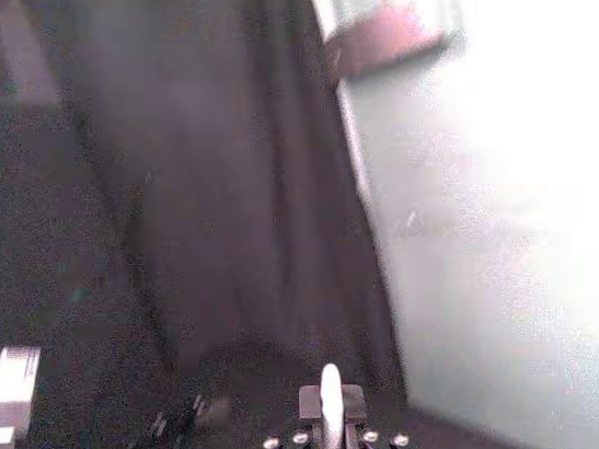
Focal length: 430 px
How much distance separates the camera from the white handle located at [330, 418]? Reply in plain English.
From the viewpoint of this photo, the white handle located at [330, 418] is 13.9 cm away.

How much distance separates the camera from the spot at [42, 147]? Reply in plain English.
From the viewpoint of this photo, the spot at [42, 147] is 69.8 cm away.

How much distance separates the camera from the spot at [308, 113]? Reply in plain English.
From the viewpoint of this photo, the spot at [308, 113] is 87.6 cm away.

How much distance separates the camera from the spot at [560, 369]? Reply in plain English.
From the viewpoint of this photo, the spot at [560, 369] is 70.8 cm away.

How much distance separates the camera from the spot at [426, 106]? Reply in plain English.
From the viewpoint of this photo, the spot at [426, 106] is 76.3 cm away.

How much distance separates the camera from the spot at [541, 221]? Reply in plain English.
From the viewpoint of this photo, the spot at [541, 221] is 66.7 cm away.

Which one's nearer, the spot at [567, 363] or the spot at [426, 240]? Reply in plain English.
The spot at [567, 363] and the spot at [426, 240] differ in depth, and the closer of them is the spot at [567, 363].

how far the white handle located at [330, 418] from the spot at [541, 221]
Reply in plain English.
The direct distance between the white handle located at [330, 418] and the spot at [541, 221] works out to 64.6 cm.

